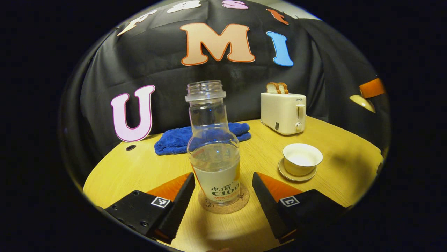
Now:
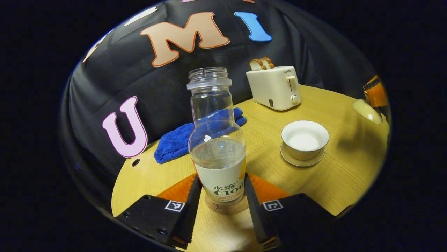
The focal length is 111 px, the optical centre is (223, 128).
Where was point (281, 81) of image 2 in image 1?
[291, 107]
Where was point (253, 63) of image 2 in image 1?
[270, 86]
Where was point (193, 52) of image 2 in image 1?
[220, 61]
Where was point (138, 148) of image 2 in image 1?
[138, 135]
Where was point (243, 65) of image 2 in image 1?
[260, 85]
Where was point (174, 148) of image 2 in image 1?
[177, 143]
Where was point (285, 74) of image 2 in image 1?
[296, 101]
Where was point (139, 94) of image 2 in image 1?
[158, 85]
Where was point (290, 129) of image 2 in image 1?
[290, 148]
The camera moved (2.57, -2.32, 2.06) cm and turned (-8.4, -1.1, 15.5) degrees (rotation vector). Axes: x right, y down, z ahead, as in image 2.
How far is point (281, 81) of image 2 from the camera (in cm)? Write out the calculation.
In image 1: (291, 107)
Lens distortion: too large to triangulate
Estimated depth ≈ 26.6 cm
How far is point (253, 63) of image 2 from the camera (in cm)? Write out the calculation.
In image 1: (270, 86)
Lens distortion: too large to triangulate
Estimated depth ≈ 33.7 cm
